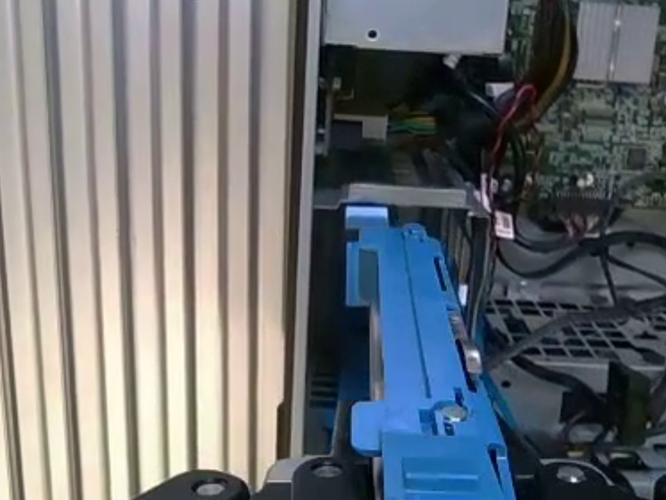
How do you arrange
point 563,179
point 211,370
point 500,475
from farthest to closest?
point 211,370
point 563,179
point 500,475

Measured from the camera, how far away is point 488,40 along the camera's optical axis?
246 mm

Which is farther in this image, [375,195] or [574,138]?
[574,138]

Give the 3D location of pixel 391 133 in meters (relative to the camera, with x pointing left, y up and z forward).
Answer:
(-0.028, 0.055, 0.331)

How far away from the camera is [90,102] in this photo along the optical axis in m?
0.44

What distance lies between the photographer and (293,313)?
0.28m

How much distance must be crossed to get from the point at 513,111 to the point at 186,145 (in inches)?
8.23

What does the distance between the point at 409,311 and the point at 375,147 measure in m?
0.15

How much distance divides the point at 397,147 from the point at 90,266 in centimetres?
24.4

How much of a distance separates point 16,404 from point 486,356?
1.095ft

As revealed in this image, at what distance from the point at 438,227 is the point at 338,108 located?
71 mm

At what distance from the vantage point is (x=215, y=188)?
44.9 centimetres

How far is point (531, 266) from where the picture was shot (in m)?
0.43

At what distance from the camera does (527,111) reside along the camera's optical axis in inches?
13.31

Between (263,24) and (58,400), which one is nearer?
(263,24)

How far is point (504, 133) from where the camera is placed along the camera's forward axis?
34.6 centimetres

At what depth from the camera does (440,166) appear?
322 millimetres

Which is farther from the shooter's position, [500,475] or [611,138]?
[611,138]

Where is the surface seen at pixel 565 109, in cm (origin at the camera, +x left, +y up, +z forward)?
(-13.4, 8.1, 39.8)

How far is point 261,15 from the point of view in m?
0.42

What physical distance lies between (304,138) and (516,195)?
6.45 inches

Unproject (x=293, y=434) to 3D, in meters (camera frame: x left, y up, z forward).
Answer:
(0.015, -0.073, 0.287)

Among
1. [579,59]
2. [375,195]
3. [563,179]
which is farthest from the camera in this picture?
[563,179]
